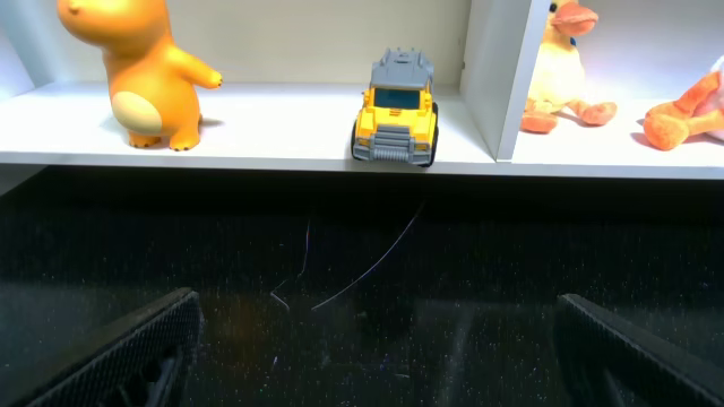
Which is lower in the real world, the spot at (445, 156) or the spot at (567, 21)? spot at (445, 156)
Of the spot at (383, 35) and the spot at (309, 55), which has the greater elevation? spot at (383, 35)
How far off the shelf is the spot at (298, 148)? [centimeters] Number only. 0.0
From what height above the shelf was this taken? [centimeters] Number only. 14.6
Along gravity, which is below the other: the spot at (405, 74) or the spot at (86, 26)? spot at (405, 74)
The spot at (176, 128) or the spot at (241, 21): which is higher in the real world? spot at (241, 21)
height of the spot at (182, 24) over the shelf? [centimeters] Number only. 6.7
